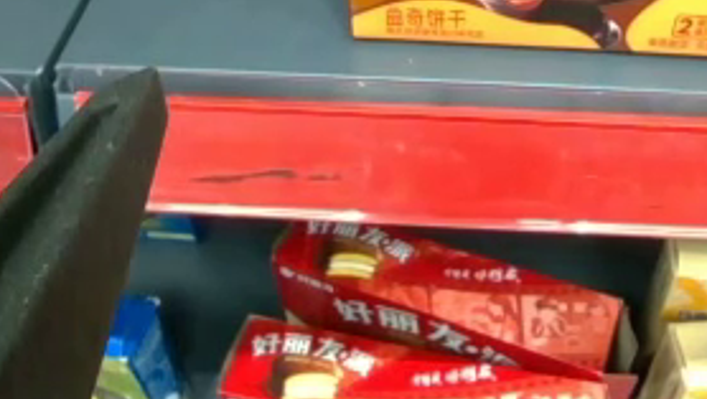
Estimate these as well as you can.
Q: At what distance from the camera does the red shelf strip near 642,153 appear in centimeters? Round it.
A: 27cm.
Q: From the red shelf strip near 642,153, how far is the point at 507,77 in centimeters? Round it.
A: 5cm.
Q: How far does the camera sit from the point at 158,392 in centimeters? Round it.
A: 64cm.
